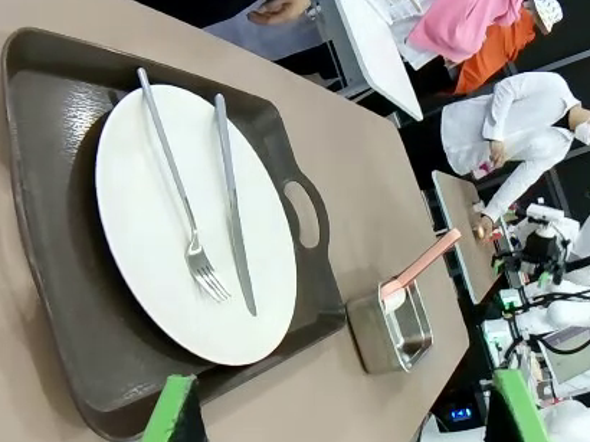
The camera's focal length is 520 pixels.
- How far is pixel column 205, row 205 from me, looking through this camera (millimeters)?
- 466 mm
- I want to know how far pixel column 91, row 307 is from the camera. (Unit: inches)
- 13.3 in
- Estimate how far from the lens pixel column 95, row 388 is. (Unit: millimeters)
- 316 mm
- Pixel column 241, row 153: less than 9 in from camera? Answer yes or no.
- no
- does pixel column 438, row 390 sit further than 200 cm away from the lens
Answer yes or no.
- no
